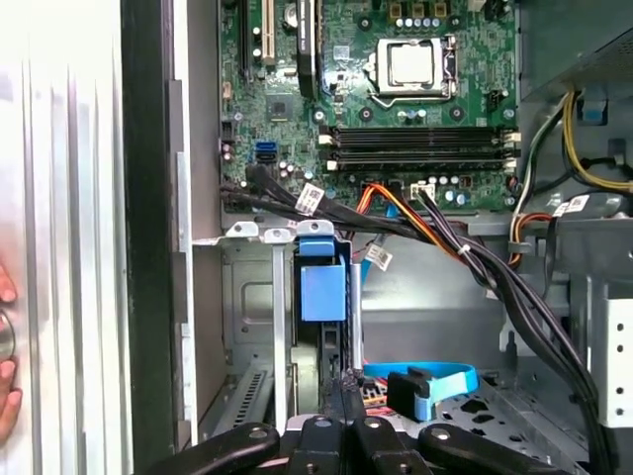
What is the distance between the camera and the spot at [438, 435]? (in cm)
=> 10.8 cm
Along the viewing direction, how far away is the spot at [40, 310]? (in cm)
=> 34.7 cm
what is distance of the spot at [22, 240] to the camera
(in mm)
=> 344 mm
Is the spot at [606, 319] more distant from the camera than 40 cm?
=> no
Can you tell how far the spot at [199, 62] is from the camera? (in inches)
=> 10.6 in
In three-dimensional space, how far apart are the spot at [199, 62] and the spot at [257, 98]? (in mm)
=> 63 mm
